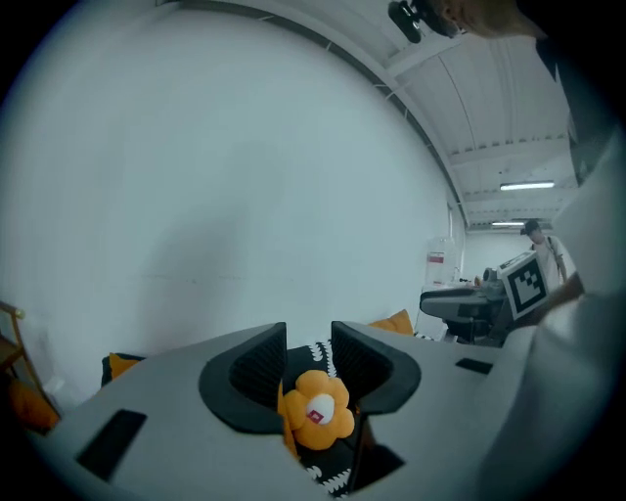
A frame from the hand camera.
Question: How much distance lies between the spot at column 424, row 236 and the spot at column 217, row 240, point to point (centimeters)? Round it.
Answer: 156

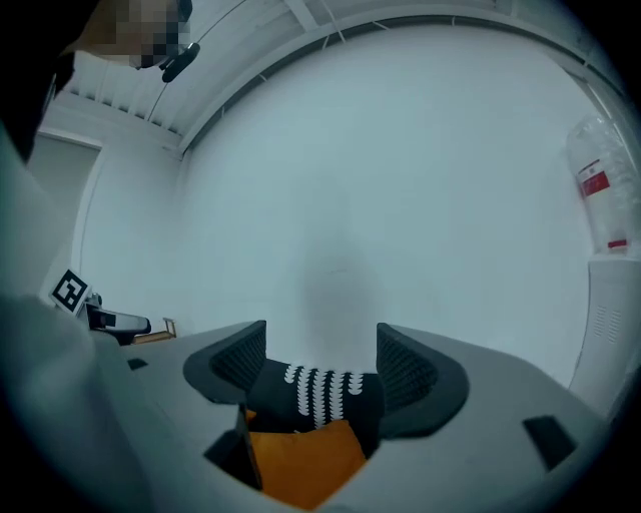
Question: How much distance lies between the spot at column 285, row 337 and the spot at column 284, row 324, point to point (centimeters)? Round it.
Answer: 6

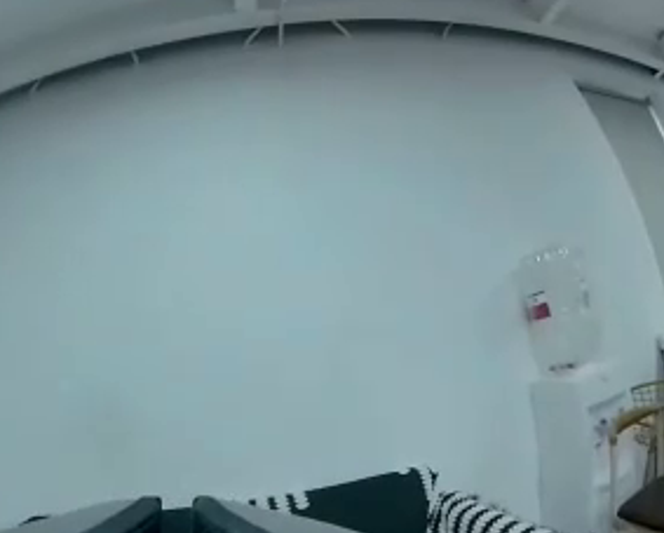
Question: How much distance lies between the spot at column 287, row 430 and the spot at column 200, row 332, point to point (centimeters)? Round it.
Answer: 46

